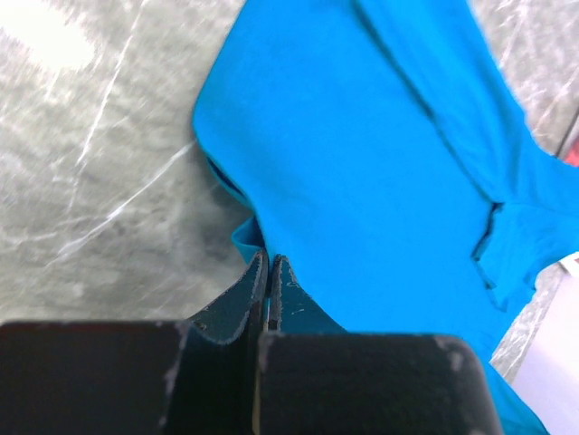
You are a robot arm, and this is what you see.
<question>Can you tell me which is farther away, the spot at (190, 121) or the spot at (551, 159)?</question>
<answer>Probably the spot at (551, 159).</answer>
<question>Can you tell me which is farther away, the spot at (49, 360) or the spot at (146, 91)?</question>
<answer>Probably the spot at (146, 91).</answer>
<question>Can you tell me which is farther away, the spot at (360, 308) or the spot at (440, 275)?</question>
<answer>Probably the spot at (440, 275).</answer>
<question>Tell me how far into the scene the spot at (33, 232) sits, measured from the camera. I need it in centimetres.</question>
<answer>The spot at (33, 232) sits about 17.7 centimeters away.</answer>
